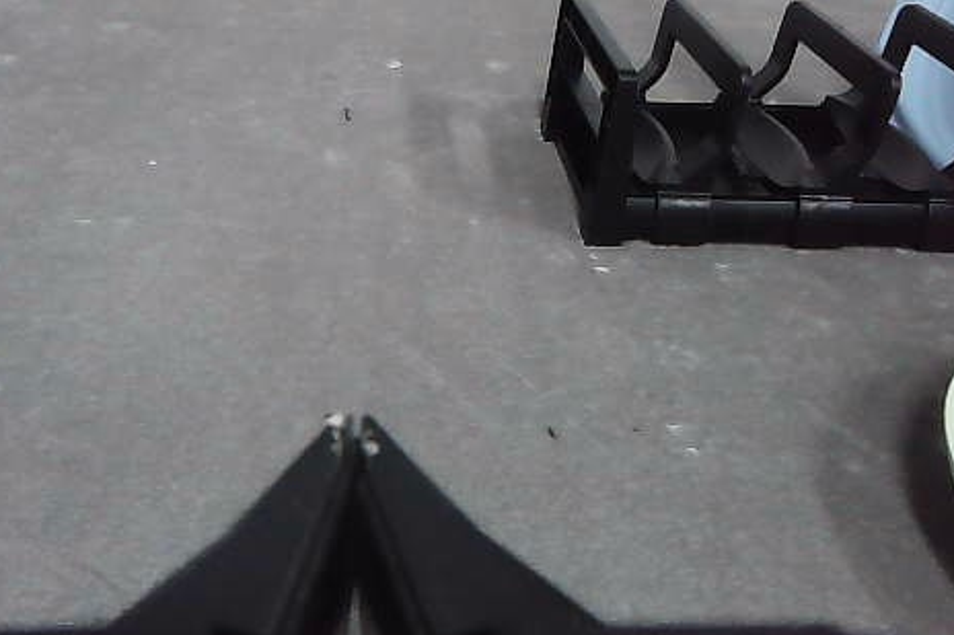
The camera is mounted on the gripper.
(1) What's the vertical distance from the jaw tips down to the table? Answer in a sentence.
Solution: The drop is 11.9 cm.
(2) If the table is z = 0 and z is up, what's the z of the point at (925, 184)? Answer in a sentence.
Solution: Its height is 2.3 cm.
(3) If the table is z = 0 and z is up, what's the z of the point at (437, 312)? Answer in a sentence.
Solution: Its height is 0.0 cm.
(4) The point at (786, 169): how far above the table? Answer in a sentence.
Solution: It's 2.8 cm up.
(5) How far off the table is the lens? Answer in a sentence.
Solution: It's 21.4 cm up.
